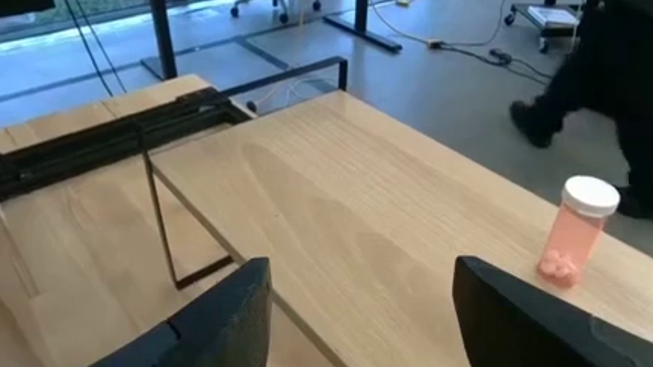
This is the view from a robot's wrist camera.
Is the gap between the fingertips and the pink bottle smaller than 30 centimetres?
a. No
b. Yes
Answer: b.
